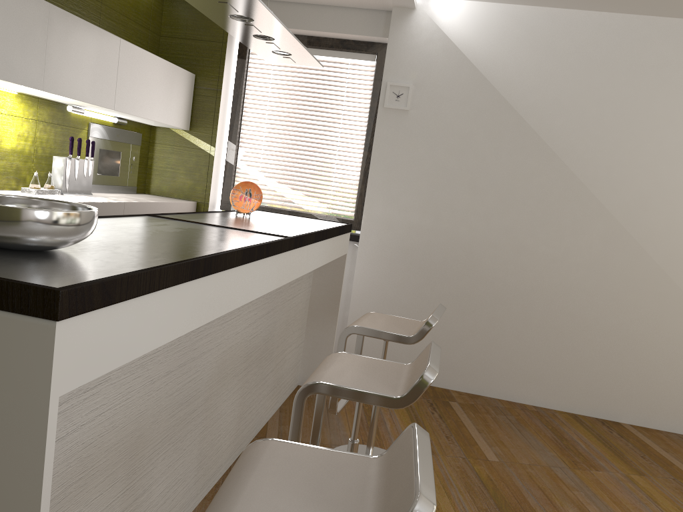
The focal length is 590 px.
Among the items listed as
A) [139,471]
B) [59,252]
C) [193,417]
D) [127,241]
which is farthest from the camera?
[193,417]

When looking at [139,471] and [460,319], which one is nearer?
[139,471]

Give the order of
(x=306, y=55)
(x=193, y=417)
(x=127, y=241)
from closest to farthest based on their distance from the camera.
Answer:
1. (x=127, y=241)
2. (x=193, y=417)
3. (x=306, y=55)

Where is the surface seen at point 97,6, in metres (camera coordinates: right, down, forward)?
(-1.58, -1.61, 3.82)

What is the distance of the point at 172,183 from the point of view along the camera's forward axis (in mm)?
4733

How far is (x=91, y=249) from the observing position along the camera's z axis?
4.78 feet

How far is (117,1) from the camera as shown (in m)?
4.03

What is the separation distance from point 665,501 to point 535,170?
2170mm

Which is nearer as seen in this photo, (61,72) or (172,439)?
(172,439)

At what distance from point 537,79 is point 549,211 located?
909mm

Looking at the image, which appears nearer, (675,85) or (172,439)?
(172,439)

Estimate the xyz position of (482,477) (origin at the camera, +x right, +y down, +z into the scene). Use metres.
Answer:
(0.72, 1.13, 3.03)

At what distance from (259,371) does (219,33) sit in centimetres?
281

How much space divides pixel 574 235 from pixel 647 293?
2.06 feet

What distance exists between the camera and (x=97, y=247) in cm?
151

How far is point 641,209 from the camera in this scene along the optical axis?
4.01 m

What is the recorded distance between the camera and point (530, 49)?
4049 millimetres

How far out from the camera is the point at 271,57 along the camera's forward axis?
10.2 ft

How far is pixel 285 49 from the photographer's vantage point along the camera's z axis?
289 centimetres

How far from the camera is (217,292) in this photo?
1699mm

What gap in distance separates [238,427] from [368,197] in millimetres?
2092

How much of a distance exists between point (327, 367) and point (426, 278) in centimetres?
236

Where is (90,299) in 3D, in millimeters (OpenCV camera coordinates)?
(-454, 79, 1070)
